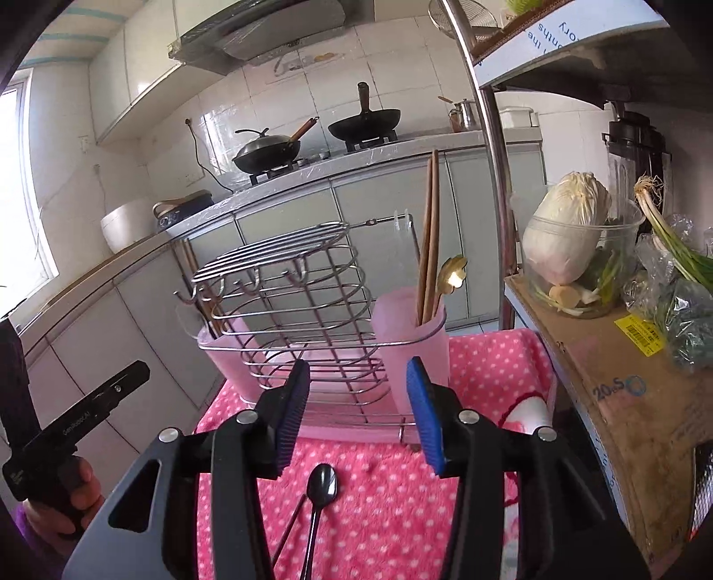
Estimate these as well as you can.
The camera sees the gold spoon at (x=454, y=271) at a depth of 18 cm.
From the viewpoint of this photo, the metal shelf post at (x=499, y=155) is 38 cm away.
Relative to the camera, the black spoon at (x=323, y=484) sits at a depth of 25 cm.
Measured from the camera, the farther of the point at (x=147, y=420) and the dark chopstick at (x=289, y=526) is the point at (x=147, y=420).
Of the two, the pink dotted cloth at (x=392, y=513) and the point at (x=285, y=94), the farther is the point at (x=285, y=94).
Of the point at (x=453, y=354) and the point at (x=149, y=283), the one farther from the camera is the point at (x=149, y=283).
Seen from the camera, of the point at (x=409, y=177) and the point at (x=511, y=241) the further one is the point at (x=409, y=177).
